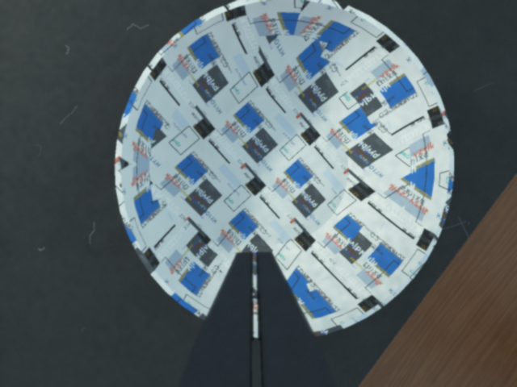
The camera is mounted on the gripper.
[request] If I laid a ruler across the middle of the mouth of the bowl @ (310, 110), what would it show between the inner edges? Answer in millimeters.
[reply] around 193mm
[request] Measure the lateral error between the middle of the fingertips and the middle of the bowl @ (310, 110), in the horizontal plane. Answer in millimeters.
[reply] around 46mm
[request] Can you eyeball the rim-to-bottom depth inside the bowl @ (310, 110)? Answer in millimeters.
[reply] around 55mm
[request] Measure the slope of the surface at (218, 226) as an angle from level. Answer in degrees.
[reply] around 41°
